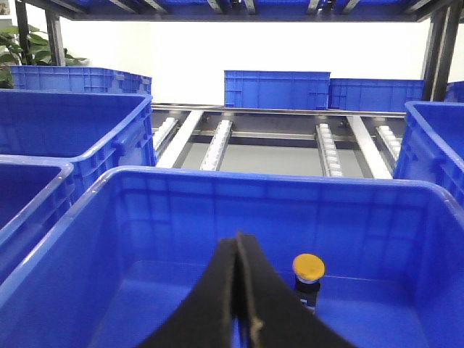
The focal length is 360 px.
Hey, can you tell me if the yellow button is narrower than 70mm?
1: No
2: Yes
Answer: 2
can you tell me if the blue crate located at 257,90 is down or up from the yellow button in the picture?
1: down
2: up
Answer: 2
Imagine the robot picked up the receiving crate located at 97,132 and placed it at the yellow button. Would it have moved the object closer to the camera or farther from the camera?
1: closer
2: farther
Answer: 1
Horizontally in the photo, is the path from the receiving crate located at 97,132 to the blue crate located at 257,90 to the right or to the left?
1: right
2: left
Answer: 1
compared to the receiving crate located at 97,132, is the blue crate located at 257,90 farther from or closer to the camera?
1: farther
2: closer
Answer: 1
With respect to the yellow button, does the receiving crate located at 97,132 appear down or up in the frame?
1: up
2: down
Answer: 1
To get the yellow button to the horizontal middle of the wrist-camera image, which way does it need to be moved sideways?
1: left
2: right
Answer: 1
